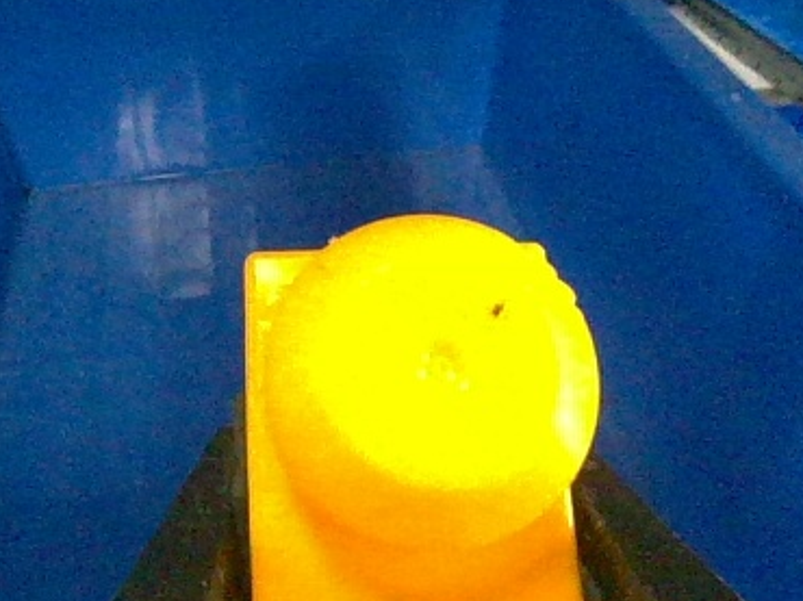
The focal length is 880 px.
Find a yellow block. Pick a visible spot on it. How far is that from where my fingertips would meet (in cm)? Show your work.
Where the fingertips would meet: pixel (385, 462), depth ≈ 10.0 cm
Yellow block: pixel (424, 374), depth ≈ 6.8 cm
Forward = object depth − fingertip depth = 6.8 − 10.0 = -3.2 cm
Right of the fingertips ≈ 0.0 cm
Down from the fingertips ≈ -1.4 cm
Total distance = √(forward² + right² + down²) = √((-3.2)² + 0.0² + (-1.4)²) = 3.5 cm
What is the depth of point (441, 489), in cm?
6.6
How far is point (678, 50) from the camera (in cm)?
33.9
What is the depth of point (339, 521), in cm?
7.3
